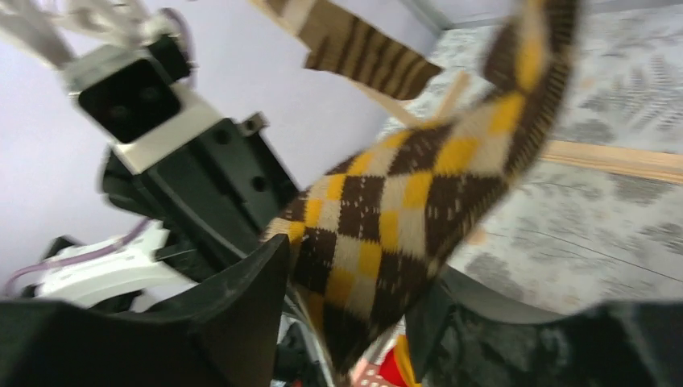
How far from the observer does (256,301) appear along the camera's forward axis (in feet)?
0.316

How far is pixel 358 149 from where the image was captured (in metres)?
0.890

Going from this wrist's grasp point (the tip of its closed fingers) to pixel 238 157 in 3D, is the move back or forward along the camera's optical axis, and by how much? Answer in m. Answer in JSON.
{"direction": "forward", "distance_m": 0.041}

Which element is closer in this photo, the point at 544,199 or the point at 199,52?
the point at 544,199

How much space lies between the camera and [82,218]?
0.737 meters

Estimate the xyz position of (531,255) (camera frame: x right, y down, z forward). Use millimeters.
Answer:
(221, 68, 410)

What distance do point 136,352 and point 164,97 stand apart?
0.179 m

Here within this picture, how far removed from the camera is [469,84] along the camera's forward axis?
64.6cm

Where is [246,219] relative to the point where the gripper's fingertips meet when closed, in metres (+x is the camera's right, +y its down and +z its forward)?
(-0.051, -0.007, 0.035)

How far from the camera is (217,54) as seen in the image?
0.712 metres

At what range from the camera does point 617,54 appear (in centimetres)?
43.5

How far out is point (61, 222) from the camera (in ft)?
2.389

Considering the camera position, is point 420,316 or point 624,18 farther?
point 624,18

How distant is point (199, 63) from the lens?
2.318 ft

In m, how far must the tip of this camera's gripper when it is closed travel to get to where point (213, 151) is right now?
0.092

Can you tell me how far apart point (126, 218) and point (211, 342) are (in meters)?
0.840

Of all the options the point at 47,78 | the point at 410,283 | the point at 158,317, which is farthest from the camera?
the point at 47,78

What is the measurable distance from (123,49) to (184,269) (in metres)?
0.212

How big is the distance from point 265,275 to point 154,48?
0.142m

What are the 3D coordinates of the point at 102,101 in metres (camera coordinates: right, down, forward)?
(-0.121, -0.048, 0.172)

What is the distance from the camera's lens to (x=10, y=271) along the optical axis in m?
0.726

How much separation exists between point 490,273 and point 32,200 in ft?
2.822

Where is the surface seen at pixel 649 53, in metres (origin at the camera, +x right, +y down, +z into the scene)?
(0.357, -0.168, 0.403)

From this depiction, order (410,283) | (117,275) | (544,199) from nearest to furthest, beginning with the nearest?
(410,283) < (117,275) < (544,199)

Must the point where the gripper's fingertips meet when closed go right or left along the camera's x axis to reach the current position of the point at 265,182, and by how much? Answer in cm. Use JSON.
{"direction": "left", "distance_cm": 4.3}

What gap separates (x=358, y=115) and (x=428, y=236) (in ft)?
2.603

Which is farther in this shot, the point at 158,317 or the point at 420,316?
the point at 420,316
